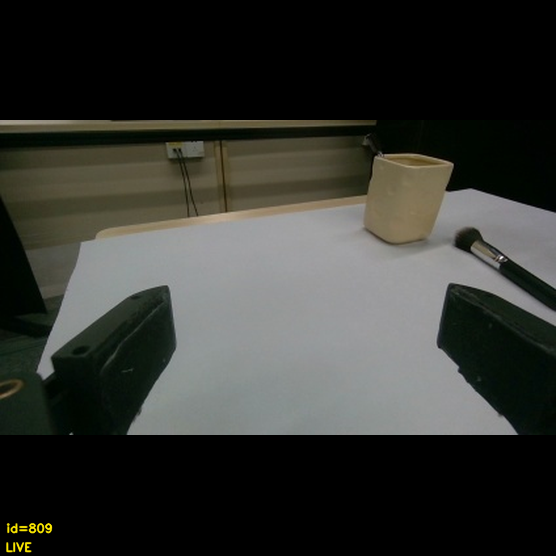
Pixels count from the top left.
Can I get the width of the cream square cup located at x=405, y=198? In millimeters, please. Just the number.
99
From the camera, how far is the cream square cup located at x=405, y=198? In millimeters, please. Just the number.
366
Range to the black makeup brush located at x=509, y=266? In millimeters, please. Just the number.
333
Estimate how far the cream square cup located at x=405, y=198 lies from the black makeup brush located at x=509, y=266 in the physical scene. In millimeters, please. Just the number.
144
